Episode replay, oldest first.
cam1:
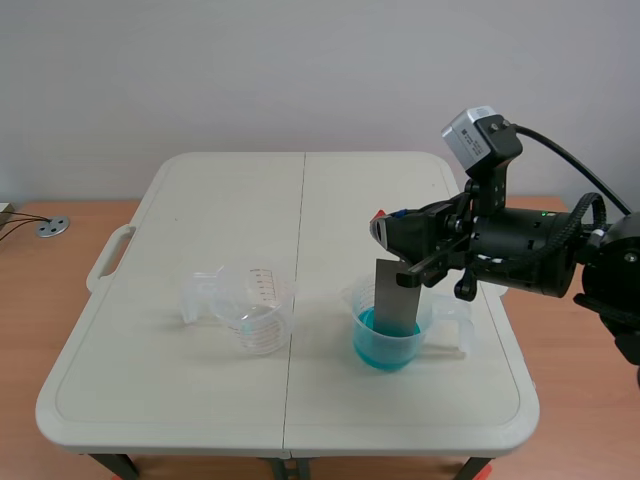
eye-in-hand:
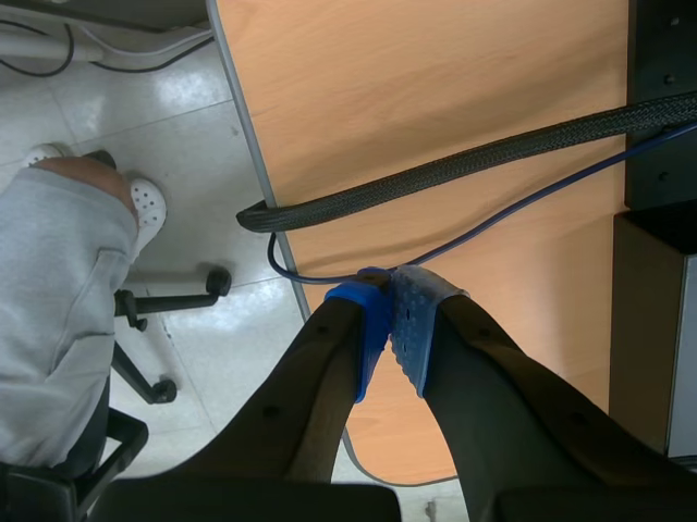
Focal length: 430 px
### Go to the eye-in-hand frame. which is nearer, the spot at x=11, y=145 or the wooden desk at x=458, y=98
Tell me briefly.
Closer: the wooden desk at x=458, y=98

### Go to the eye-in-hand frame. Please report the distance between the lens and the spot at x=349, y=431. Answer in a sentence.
It's 388 millimeters away.

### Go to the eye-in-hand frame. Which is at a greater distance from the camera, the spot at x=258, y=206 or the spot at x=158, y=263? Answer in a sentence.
The spot at x=158, y=263 is the farther one.

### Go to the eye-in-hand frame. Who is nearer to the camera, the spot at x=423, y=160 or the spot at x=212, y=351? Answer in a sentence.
I'd say the spot at x=423, y=160.

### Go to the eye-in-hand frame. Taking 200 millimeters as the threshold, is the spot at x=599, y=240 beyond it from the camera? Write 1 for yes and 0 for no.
1

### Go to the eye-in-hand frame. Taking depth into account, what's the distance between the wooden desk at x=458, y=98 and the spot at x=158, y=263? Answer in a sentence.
That's roughly 1030 millimeters.

